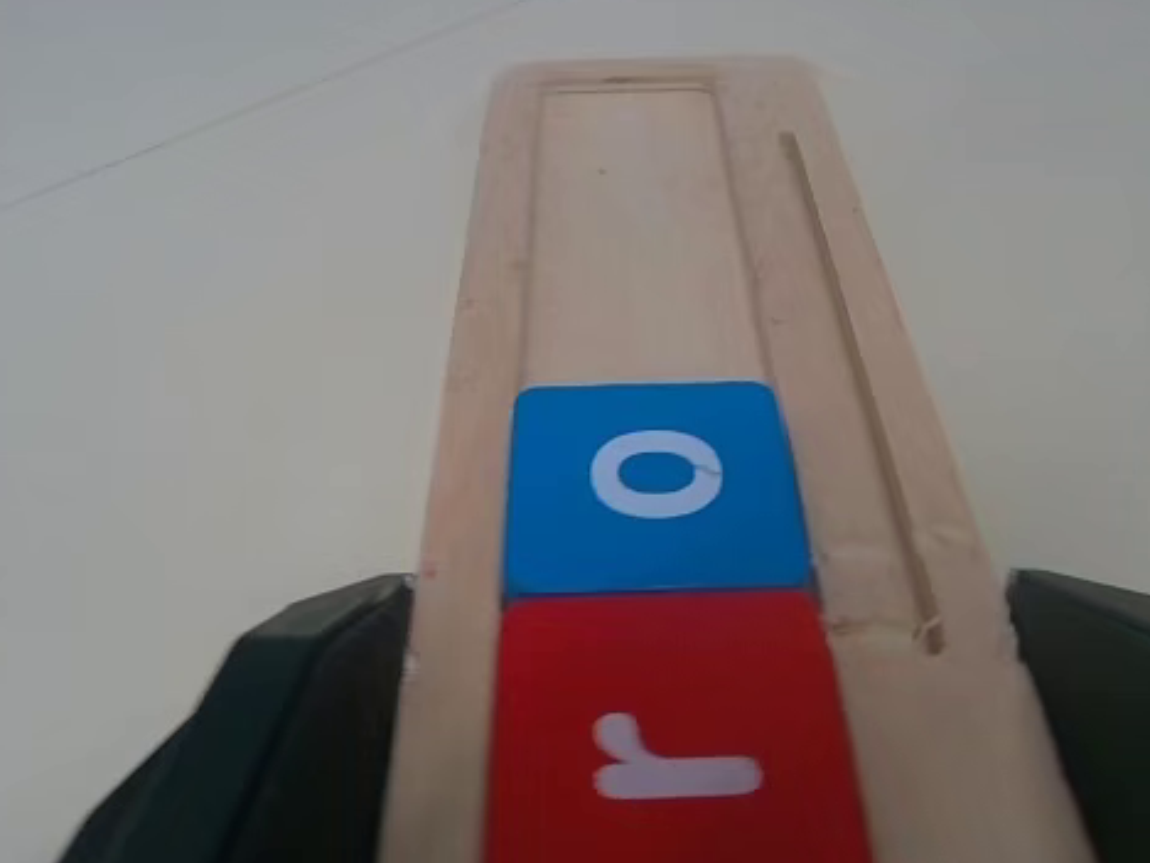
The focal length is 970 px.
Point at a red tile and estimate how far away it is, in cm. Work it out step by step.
Location: (743, 834)
Edge pixels: (491, 769), (852, 758)
Size in pixels = sqrt((852 - 491)**2 + (769 - 758)**2) = 361 px
Real size ~ 3.1 cm
Depth = focal length * real size / size in pixels = 970 * 3.1 / 361 = 8.3 cm
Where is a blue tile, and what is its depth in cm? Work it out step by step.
Location: (649, 488)
Edge pixels: (509, 492), (793, 482)
Size in pixels = sqrt((793 - 509)**2 + (492 - 482)**2) = 284 px
Real size ~ 3.2 cm
Depth = focal length * real size / size in pixels = 970 * 3.2 / 284 = 10.9 cm
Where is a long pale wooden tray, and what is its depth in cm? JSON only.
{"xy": [672, 224], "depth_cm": 15.7}
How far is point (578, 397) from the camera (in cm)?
11.8
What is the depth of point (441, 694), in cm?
9.2
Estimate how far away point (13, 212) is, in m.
0.184
